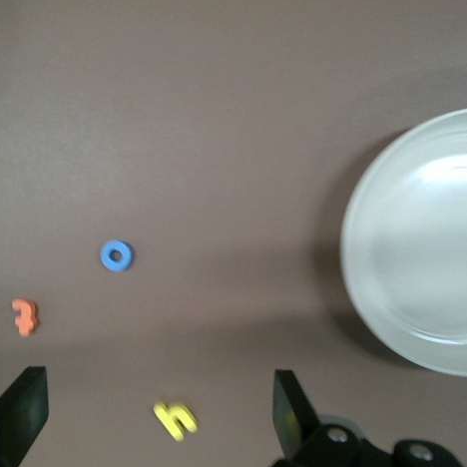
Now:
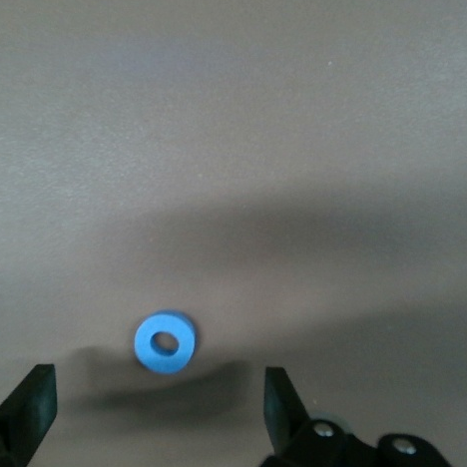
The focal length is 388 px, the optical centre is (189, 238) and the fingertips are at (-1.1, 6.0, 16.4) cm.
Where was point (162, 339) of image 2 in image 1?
[115, 254]
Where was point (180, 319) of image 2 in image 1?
[124, 245]
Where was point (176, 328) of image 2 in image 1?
[122, 249]
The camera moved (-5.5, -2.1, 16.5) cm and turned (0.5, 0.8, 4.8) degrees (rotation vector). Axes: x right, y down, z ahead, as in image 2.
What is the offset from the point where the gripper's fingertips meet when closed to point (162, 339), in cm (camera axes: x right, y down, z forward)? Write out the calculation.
In image 1: (115, 254)
Lens distortion: small
Without the rotation = (115, 254) rotated by (-0.5, -0.8, -4.8) degrees = (111, 264)
Disparity in y = 264 − 339 = -75 px
Pixels from centre = 264 − 238 = 26 px
Depth = (focal length × move down − pixels from centre × move ahead) / disparity = (388 × (-2.1) − 26 × 16.5) / (-75) = (-814.8 − 429) / (-75) = -1243.8 / (-75) = 16.6 cm
Right of the camera = (x − centre x) × depth / focal length = (162 − 189) × 16.6 / 388 = -1.2 cm
Down from the camera = (y − centre y) × depth / focal length = (339 − 238) × 16.6 / 388 = 4.3 cm
Offset = (right, down, depth) − fingertips = (-1.2, 4.3, 16.6) − (-1.1, 6.0, 16.4) = (-0.1, -1.7, 0.2) cm
Between the fingers? maybe
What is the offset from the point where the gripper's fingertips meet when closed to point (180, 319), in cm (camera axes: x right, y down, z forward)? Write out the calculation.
In image 1: (124, 245)
Lens distortion: small
Without the rotation = (124, 245) rotated by (-0.5, -0.8, -4.8) degrees = (119, 254)
Disparity in y = 254 − 319 = -65 px
Pixels from centre = 254 − 238 = 16 px
Depth = (focal length × move down − pixels from centre × move ahead) / disparity = (388 × (-2.1) − 16 × 16.5) / (-65) = (-814.8 − 264) / (-65) = -1078.8 / (-65) = 16.6 cm
Right of the camera = (x − centre x) × depth / focal length = (180 − 189) × 16.6 / 388 = -0.4 cm
Down from the camera = (y − centre y) × depth / focal length = (319 − 238) × 16.6 / 388 = 3.5 cm
Offset = (right, down, depth) − fingertips = (-0.4, 3.5, 16.6) − (-1.1, 6.0, 16.4) = (0.7, -2.5, 0.2) cm
Between the fingers? no
